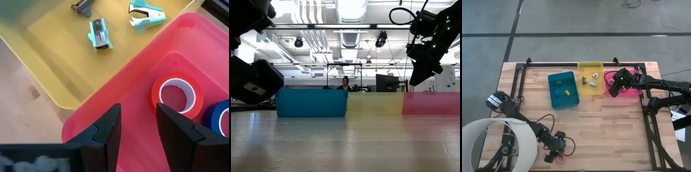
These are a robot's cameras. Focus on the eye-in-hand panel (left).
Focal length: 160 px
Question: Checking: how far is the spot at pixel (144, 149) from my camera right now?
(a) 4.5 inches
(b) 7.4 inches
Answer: b

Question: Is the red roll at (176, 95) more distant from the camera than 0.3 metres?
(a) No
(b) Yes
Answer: a

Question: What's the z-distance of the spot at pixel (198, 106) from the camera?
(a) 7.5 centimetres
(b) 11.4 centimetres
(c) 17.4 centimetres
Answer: c

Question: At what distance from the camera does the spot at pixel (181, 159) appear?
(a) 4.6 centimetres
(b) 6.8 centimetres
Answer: b

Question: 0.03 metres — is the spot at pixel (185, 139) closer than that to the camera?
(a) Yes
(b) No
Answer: b

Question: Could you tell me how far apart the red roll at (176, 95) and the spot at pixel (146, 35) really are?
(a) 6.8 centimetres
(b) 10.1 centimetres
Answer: b

